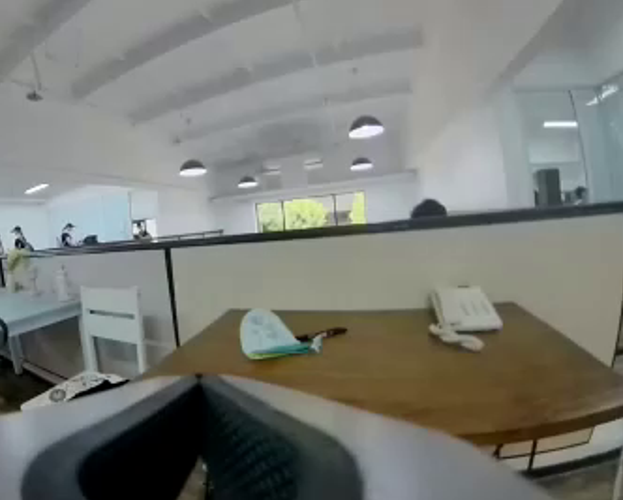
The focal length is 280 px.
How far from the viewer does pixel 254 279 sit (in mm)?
1052

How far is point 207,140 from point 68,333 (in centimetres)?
506.5

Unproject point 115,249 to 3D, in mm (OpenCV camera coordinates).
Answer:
(-921, 5, 1128)

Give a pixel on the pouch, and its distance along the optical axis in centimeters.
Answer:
(273, 335), 73.1 centimeters

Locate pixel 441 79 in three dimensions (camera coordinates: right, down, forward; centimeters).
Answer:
(206.5, -238.4, 392.3)

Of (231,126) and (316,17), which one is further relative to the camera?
(231,126)

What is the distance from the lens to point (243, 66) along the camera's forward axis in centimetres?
382.7

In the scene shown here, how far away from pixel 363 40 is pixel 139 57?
10.705ft

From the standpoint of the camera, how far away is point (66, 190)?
3627 mm

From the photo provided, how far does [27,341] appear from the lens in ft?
4.548

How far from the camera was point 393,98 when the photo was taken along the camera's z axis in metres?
5.189

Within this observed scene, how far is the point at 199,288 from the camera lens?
42.76 inches

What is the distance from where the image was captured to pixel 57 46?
1.978 metres

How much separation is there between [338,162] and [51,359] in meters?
5.614

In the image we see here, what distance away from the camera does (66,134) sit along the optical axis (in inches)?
124.52

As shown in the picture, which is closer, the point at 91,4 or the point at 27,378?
the point at 27,378

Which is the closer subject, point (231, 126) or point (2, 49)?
point (2, 49)

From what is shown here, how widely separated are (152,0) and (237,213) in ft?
13.006
